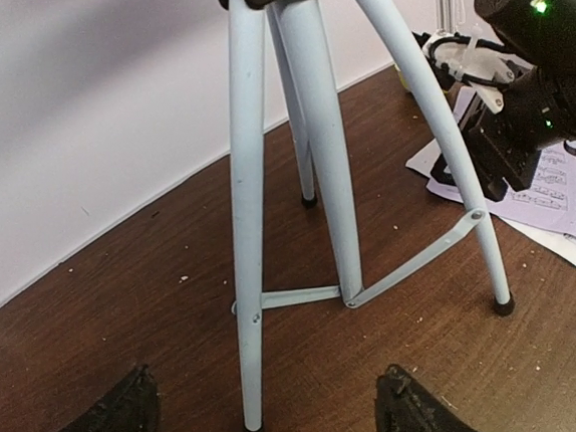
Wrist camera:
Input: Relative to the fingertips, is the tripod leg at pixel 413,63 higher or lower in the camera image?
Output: Higher
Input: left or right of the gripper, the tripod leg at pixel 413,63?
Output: Right
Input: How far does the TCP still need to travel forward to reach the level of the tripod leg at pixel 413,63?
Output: 9.1 centimetres
